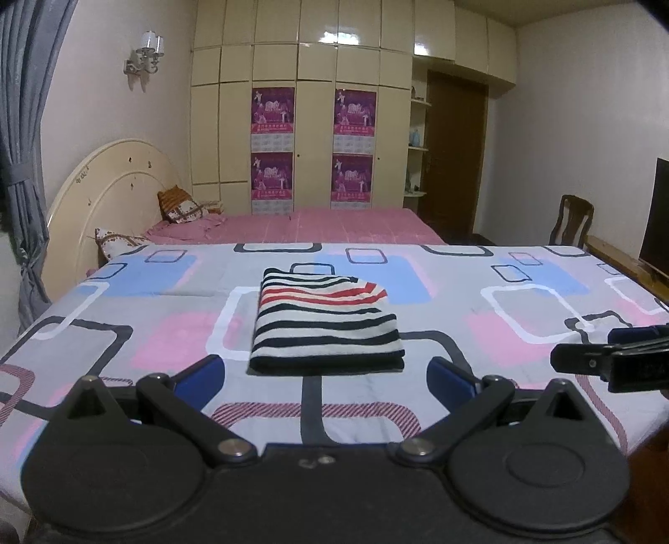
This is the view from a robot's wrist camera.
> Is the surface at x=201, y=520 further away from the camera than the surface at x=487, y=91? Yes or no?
No.
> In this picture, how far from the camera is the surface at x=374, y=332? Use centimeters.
44cm.
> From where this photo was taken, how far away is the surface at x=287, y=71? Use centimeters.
230cm.
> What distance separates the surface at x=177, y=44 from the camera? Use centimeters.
173cm.
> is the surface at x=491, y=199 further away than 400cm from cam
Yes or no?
No.
